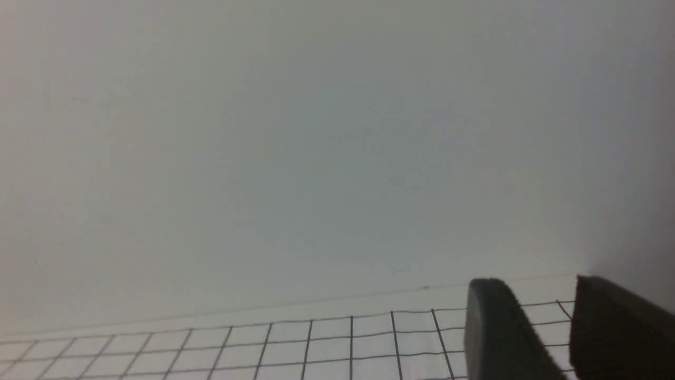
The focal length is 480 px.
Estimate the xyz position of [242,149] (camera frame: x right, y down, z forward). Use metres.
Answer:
(-0.119, -0.056, 0.539)

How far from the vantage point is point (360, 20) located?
49.5cm

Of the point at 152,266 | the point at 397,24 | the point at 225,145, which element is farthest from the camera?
the point at 152,266

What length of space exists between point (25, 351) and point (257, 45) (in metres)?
0.45

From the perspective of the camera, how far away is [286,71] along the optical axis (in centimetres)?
51.2

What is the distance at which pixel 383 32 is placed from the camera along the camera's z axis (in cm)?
50.0

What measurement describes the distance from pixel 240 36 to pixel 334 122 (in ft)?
0.43

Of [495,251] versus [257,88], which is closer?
[257,88]

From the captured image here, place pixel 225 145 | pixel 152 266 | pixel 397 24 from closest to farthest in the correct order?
pixel 397 24 → pixel 225 145 → pixel 152 266

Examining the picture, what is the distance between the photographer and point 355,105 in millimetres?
526

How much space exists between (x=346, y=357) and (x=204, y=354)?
156mm

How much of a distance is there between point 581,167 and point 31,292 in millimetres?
672

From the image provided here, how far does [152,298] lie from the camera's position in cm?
59.3

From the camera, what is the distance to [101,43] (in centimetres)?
50.0

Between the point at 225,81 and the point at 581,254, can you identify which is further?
the point at 581,254

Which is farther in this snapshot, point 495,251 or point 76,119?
point 495,251

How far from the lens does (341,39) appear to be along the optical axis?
1.643 ft

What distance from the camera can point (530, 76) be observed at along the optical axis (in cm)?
51.7

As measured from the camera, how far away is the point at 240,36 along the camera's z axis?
50.0 centimetres

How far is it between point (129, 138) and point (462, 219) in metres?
0.39

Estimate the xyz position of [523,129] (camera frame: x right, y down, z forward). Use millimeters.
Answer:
(197, -78, 538)

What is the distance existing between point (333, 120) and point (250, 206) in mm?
140

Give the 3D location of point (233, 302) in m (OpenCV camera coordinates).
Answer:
(-0.142, 0.129, 0.599)
